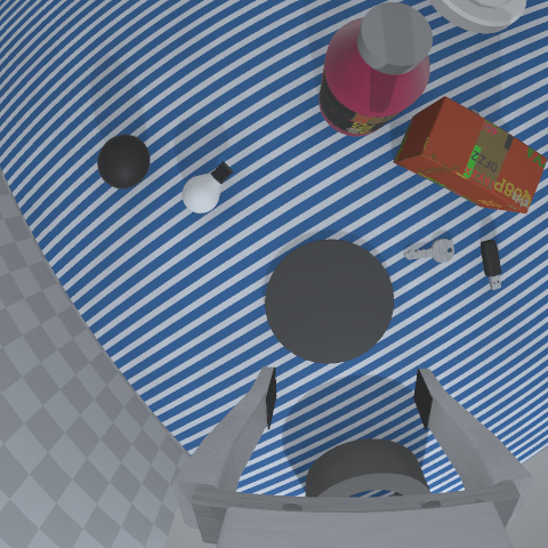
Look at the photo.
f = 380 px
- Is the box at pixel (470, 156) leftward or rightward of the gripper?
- It's right for the box at pixel (470, 156).
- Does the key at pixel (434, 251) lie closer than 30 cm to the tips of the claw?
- Yes
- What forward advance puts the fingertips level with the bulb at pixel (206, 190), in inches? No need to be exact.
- Something like 4 in.
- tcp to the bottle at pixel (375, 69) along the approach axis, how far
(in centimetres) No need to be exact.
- The bottle at pixel (375, 69) is 2 cm ahead.
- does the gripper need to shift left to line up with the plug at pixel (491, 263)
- No
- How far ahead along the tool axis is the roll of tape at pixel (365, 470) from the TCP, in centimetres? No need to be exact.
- Around 9 cm forward.
